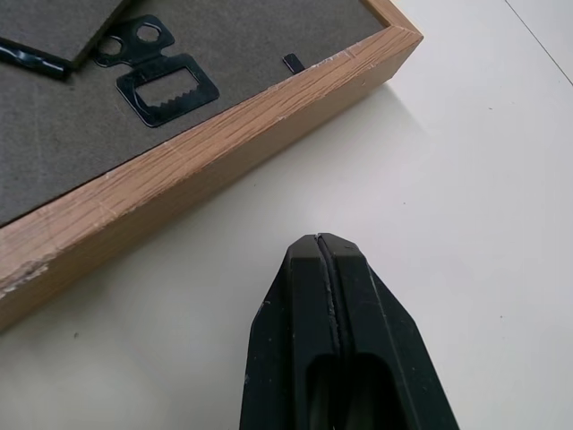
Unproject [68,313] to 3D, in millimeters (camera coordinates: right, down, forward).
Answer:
(-51, 24, 84)

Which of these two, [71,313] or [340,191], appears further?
[340,191]

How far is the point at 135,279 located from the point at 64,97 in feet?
0.155

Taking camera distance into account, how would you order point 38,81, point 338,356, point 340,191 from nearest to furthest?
point 338,356
point 38,81
point 340,191

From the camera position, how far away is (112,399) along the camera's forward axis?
0.081 meters

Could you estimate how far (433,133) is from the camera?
0.142m

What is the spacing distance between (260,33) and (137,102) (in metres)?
0.045

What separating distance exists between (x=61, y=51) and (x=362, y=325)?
8.9 centimetres

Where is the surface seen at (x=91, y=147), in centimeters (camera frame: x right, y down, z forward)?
(-4.3, -1.5, 7.9)

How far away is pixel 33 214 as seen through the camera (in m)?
0.069

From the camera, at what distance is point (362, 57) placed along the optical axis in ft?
0.372

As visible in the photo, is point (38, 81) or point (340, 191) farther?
point (340, 191)

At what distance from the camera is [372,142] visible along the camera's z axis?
0.131m

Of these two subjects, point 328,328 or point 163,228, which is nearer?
point 328,328

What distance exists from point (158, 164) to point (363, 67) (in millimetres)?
72

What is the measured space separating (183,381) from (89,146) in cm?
6.0

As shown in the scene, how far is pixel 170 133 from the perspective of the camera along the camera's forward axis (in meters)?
0.085

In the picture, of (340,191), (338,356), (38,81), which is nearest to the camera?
(338,356)

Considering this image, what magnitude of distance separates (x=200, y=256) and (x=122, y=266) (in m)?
0.020

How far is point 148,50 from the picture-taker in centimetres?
9.4

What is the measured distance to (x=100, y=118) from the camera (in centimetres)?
8.2

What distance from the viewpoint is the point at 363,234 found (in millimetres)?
116

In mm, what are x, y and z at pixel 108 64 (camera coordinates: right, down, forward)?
(-44, -38, 89)
